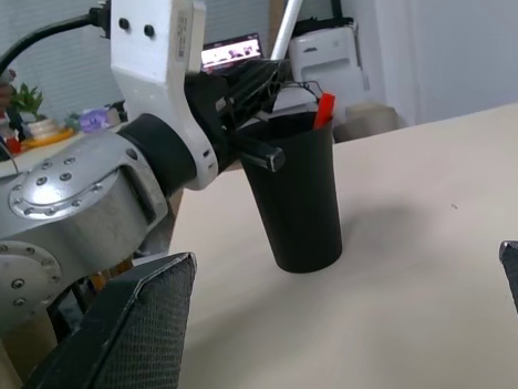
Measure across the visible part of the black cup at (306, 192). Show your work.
True size ≈ 6.3 cm
Edges: (254, 197), (336, 190)
Size in the image = √((336 − 254)² + (197 − 190)²) = 82 px
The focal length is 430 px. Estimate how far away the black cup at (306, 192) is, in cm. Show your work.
Depth = focal length × true size / size in the image = 430 × 6.3 / 82 = 33.0 cm
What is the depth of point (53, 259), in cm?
20.9
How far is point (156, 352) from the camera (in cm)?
7.5
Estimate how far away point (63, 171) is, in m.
0.209
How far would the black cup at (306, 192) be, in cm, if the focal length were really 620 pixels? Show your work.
Depth = focal length × true size / size in the image = 620 × 6.3 / 82 = 47.6 cm
